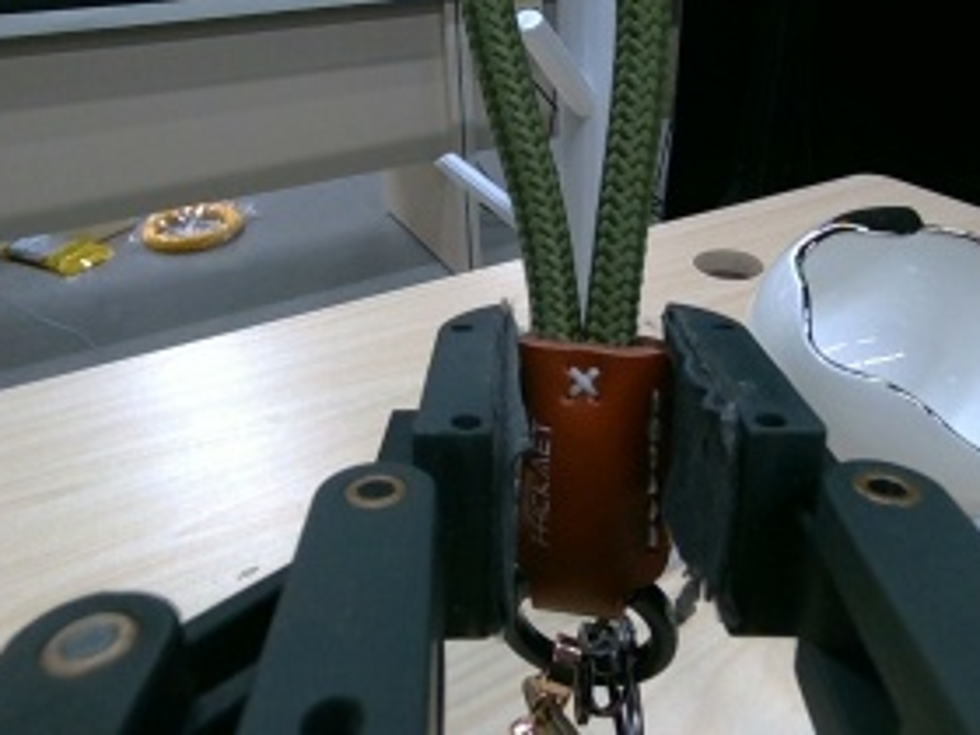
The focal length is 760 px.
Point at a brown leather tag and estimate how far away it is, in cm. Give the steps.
Pixel: (593, 470)
Endpoints: (590, 613), (595, 348)
Span in pixels = √((595 - 590)² + (613 - 348)²) = 265 px
True span ≈ 3.5 cm
Distance from the camera = focal length · true span / span in pixels = 760 · 3.5 / 265 = 10.0 cm
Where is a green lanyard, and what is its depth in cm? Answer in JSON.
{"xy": [551, 253], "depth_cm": 9.8}
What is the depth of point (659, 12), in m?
0.09
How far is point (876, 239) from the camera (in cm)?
32.1
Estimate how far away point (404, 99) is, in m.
1.68
